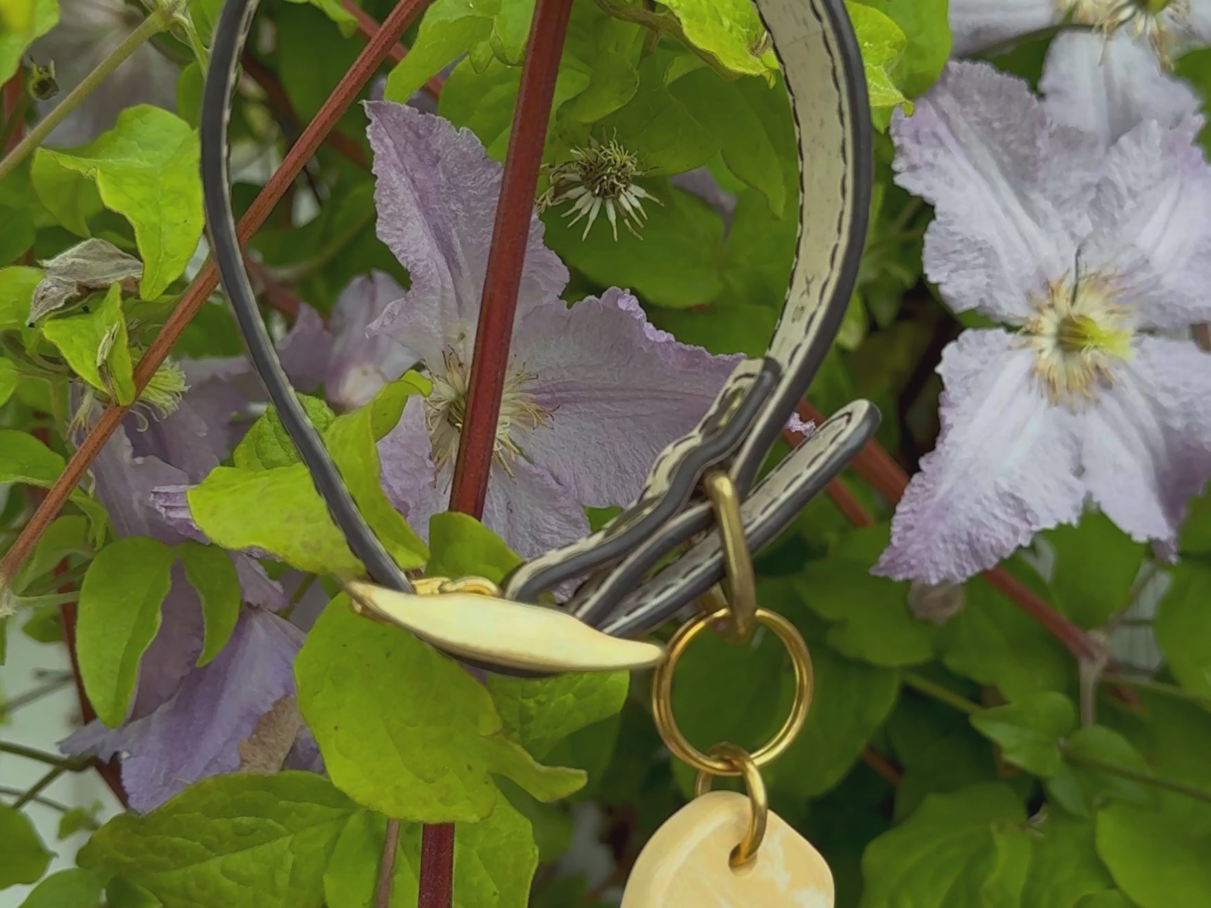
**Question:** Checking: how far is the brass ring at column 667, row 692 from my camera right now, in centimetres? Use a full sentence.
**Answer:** The brass ring at column 667, row 692 lies at roughly 27 centimetres from the camera.

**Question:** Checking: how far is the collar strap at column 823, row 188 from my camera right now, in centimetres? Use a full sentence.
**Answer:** The collar strap at column 823, row 188 lies at roughly 26 centimetres from the camera.

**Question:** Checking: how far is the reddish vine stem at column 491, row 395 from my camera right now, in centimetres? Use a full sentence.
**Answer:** The reddish vine stem at column 491, row 395 lies at roughly 27 centimetres from the camera.

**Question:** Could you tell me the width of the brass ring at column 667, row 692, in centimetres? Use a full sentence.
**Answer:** The physical width of the brass ring at column 667, row 692 comes out to 2 centimetres.

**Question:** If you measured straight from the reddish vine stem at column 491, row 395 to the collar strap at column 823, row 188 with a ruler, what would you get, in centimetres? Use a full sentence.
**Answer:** The estimated distance from the collar strap at column 823, row 188 to the reddish vine stem at column 491, row 395 is 5 centimetres.

